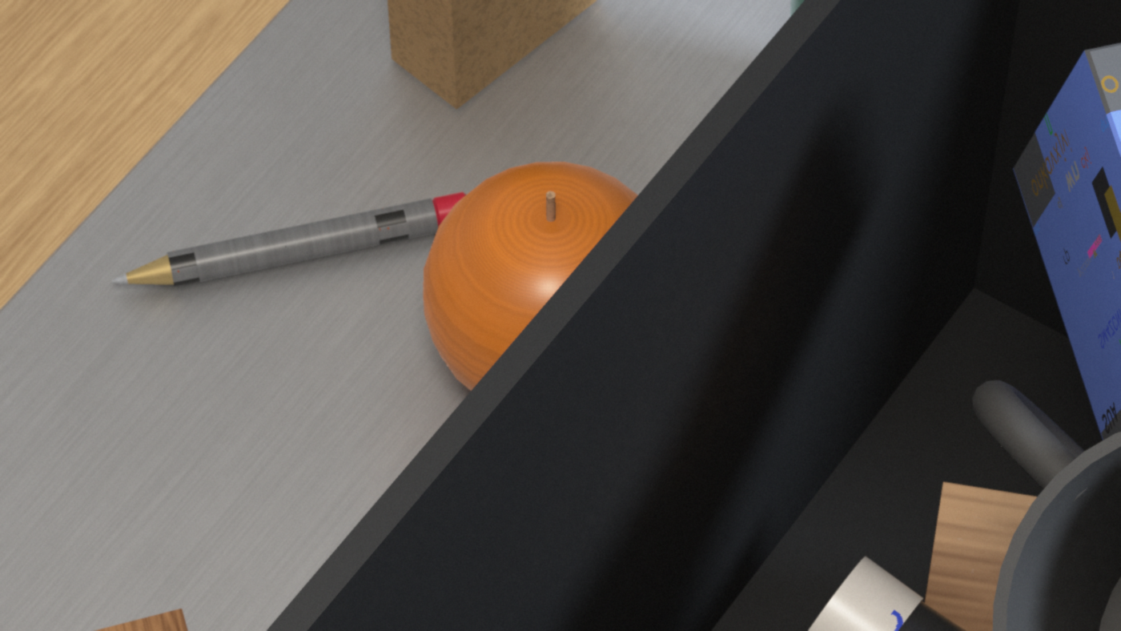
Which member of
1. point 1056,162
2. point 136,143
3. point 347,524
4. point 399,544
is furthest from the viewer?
point 136,143

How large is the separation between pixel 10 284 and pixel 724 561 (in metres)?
0.989

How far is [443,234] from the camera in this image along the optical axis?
3.009ft

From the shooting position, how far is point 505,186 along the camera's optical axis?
91.5 centimetres

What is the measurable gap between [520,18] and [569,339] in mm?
320

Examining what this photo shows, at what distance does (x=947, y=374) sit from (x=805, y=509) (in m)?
0.061

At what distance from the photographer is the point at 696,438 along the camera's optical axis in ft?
2.648

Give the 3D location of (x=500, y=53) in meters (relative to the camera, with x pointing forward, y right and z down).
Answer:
(1.008, -0.018, -0.078)

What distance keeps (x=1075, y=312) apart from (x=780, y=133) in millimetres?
81

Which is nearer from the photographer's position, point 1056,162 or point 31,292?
point 1056,162

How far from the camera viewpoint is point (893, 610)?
0.799 m

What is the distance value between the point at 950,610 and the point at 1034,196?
0.373 feet

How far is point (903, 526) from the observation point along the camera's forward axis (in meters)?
0.920

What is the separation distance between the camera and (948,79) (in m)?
0.844

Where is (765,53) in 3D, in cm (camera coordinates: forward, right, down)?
(73.5, 4.4, -5.7)

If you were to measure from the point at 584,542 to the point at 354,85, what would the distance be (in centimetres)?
28.0

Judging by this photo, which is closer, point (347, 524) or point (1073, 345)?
point (1073, 345)

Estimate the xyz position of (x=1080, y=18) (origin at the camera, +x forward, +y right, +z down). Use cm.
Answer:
(85.6, 13.1, -7.5)

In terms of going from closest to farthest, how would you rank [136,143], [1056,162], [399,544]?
1. [399,544]
2. [1056,162]
3. [136,143]

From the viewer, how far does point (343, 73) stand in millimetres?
1018

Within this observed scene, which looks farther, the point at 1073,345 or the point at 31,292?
the point at 31,292

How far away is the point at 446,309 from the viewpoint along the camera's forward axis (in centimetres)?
90.9

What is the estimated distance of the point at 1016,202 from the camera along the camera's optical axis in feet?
3.037
